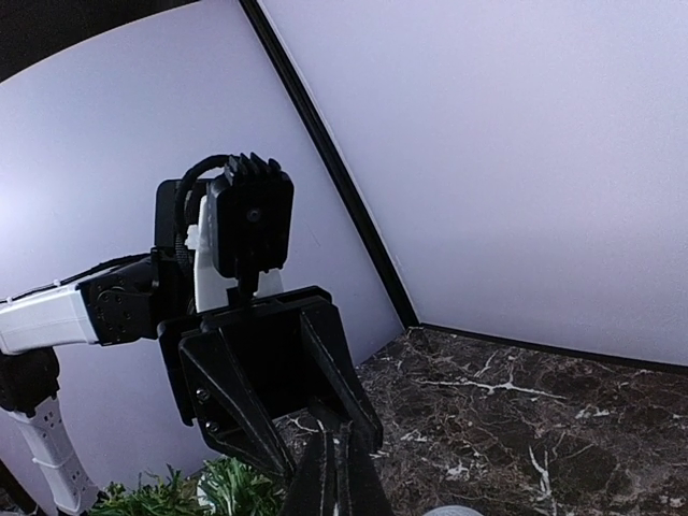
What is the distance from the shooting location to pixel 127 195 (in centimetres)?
63.8

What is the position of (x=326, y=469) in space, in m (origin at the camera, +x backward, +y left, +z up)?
(-0.073, 0.002, -0.047)

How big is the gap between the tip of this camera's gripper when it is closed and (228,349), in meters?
0.08

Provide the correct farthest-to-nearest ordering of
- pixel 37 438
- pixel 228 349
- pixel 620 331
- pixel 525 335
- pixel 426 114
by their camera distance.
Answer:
pixel 525 335 → pixel 426 114 → pixel 620 331 → pixel 37 438 → pixel 228 349

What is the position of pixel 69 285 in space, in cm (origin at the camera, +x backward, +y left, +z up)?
(-26.0, 22.7, -2.3)

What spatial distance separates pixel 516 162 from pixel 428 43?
212mm

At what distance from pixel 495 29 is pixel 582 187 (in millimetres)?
220

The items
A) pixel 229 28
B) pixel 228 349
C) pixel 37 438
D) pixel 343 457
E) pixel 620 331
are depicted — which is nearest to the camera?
pixel 343 457

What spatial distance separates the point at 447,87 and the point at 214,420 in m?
0.50

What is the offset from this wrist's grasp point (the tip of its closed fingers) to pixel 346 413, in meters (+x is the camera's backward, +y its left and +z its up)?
(-0.067, -0.006, -0.019)

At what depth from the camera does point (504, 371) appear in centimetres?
51.4

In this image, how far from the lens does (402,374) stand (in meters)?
0.66

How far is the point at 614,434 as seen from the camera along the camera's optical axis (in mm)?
295

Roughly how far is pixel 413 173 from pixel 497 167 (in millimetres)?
186

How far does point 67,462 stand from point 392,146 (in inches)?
28.67

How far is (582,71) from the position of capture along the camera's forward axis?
0.30 metres

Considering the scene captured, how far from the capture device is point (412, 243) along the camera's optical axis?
29.48 inches

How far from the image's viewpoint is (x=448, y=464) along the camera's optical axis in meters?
0.40

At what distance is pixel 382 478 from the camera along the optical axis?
431mm

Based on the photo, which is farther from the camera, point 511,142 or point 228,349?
point 511,142

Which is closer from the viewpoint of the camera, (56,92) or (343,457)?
(343,457)

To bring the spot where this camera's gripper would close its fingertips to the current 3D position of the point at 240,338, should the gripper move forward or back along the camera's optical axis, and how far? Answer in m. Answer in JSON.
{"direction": "forward", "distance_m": 0.083}

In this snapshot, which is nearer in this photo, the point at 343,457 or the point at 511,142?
the point at 343,457

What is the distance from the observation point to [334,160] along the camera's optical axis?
31.80 inches

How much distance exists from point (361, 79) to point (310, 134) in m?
0.22

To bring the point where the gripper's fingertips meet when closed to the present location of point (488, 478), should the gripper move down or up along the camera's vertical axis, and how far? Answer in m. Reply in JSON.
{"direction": "down", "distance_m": 0.202}

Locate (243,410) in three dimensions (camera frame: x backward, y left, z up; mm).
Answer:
(-135, 36, -60)
